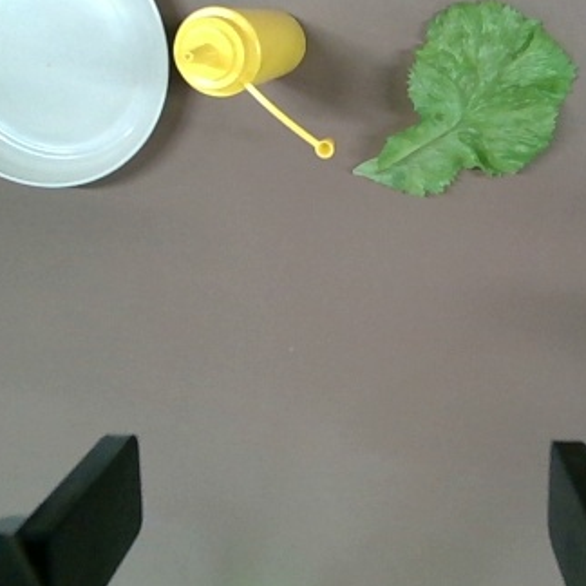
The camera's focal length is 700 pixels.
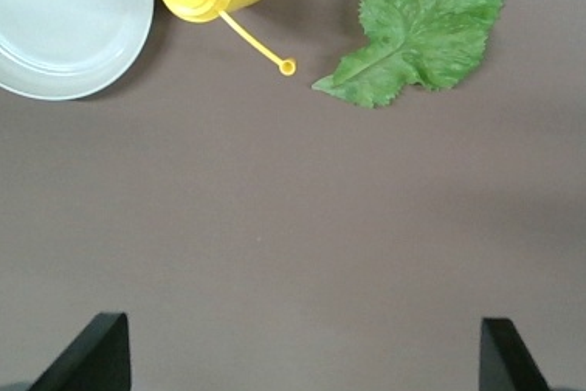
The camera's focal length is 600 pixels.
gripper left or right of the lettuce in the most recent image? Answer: left
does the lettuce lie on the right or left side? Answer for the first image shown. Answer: right
